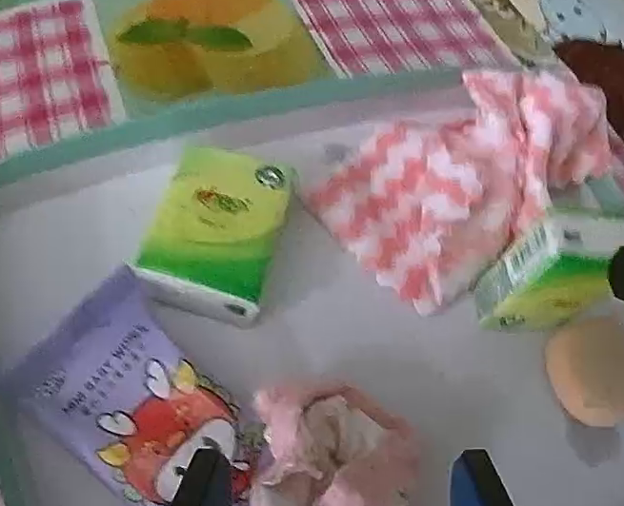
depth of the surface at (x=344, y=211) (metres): 0.246
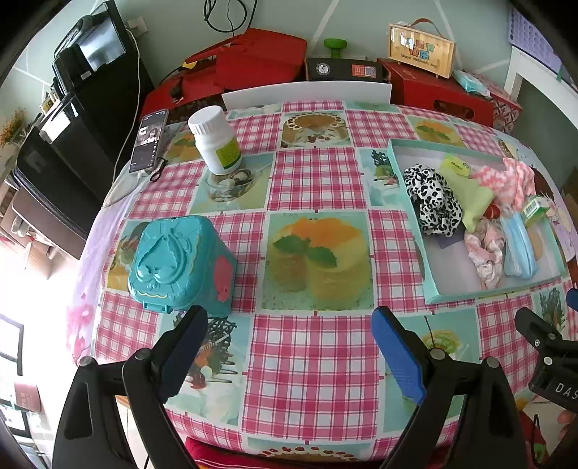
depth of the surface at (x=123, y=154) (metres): 0.452
